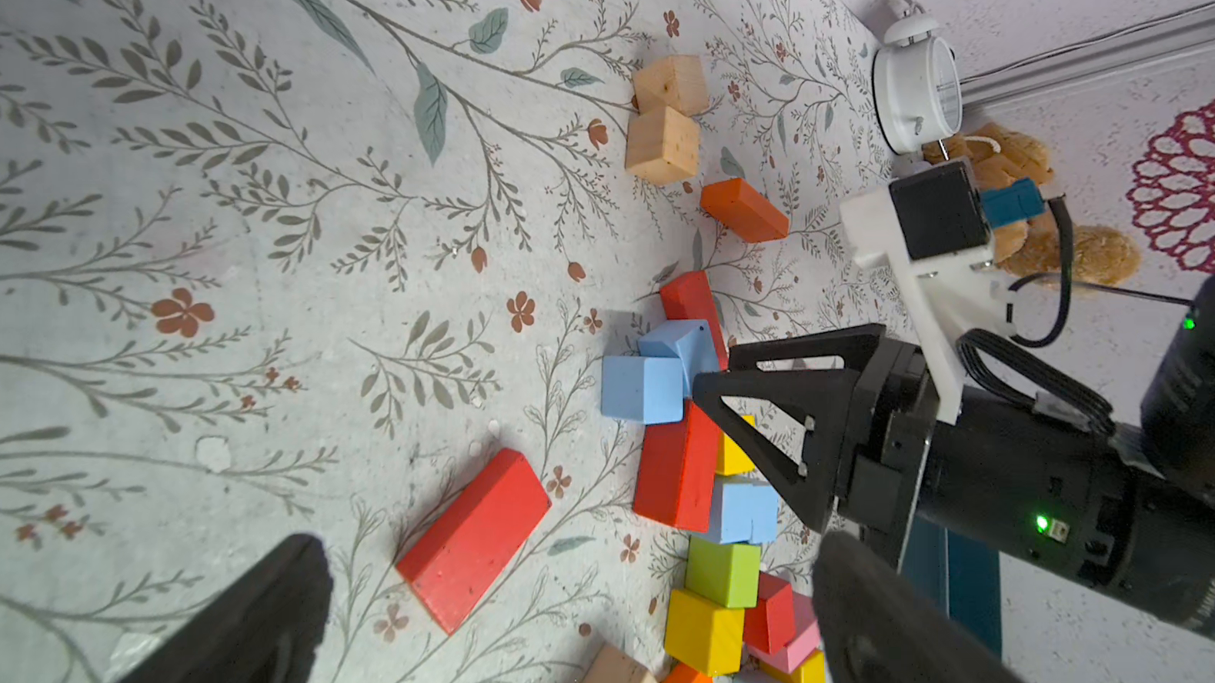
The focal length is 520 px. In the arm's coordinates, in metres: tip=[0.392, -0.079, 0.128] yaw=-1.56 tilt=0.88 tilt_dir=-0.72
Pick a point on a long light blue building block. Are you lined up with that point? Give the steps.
Long light blue building block: pixel (743, 500)
Going straight down, the gripper lands at: (369, 453)
Gap right in the image ≈ 0.200 m
Gap up in the image ≈ -0.045 m
Image right, in the arm's axes = (cos(yaw), sin(yaw)) = (cos(-1.56), sin(-1.56)) = (0.011, -1.000)
Image up, in the arm's axes = (-sin(yaw), cos(yaw)) = (1.000, 0.011)
Move = gap right × image right + gap up × image up = 0.200 × (0.011, -1.000) + (-0.045) × (1.000, 0.011) = (-0.043, -0.200) m
Goal = tip + move = (0.392, -0.079) + (-0.043, -0.200) = (0.349, -0.279) m
Length of the move = √((-0.043)² + (-0.200)²) = 0.205 m
Lined up (within 0.02 m)? 0.205 ≥ 0.02, so no
